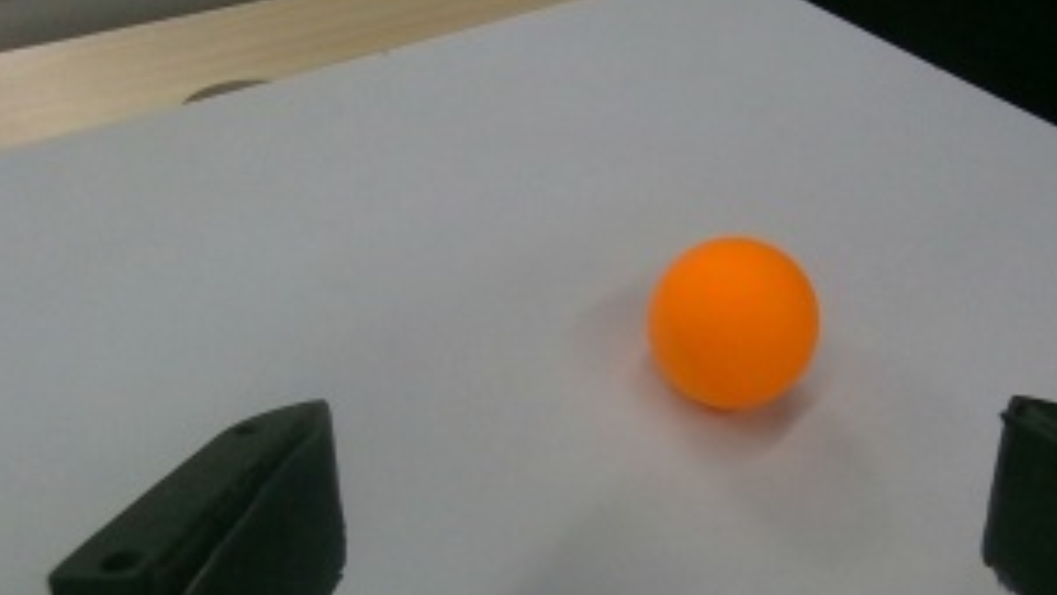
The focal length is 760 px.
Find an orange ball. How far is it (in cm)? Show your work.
Location: (733, 306)
Endpoints: (649, 323), (817, 323)
Size in the image = 817 − 649 = 168 px
Physical size ≈ 3.8 cm
Distance from the camera = focal length × physical size ÷ size in the image = 760 × 3.8 ÷ 168 = 17.2 cm
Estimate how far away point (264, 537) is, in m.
0.076
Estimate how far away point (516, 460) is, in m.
0.172
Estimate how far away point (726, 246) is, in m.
0.172
